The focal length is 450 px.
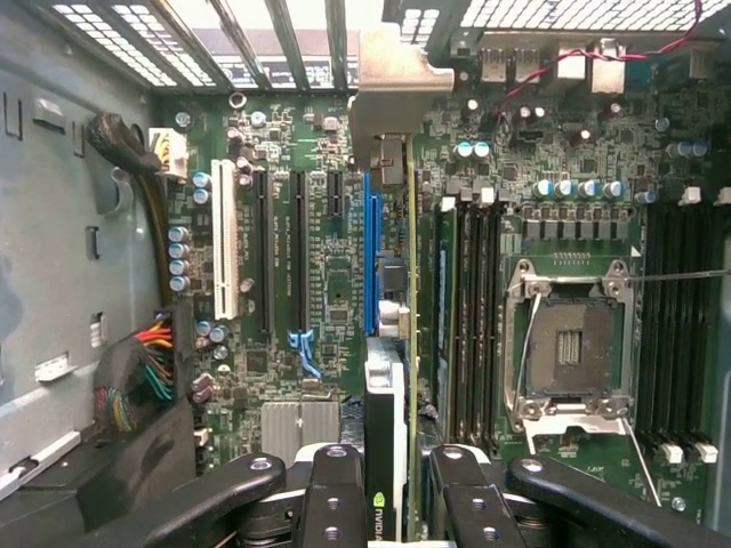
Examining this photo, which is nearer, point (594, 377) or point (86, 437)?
point (86, 437)

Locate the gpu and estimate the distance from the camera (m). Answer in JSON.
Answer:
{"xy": [387, 434], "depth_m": 0.121}

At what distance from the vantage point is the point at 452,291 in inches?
9.13

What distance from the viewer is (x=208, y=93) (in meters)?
0.25

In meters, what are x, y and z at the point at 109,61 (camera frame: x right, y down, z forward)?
(-0.113, -0.097, 0.197)

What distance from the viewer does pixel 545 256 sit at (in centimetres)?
25.9

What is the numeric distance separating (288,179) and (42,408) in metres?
0.16

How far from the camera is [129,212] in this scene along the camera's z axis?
0.742 ft

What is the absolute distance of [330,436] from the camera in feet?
0.86

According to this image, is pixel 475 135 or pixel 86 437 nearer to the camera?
pixel 86 437

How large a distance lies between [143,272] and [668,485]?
1.096ft

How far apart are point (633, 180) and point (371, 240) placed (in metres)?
0.15

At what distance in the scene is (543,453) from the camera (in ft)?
0.89

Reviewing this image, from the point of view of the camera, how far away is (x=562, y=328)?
0.858 ft

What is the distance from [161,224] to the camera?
24.8cm

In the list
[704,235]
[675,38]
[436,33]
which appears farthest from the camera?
[704,235]

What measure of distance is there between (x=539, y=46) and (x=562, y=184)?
0.07 metres

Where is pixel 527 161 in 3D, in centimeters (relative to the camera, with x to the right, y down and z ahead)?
(9.2, -6.7, 25.5)
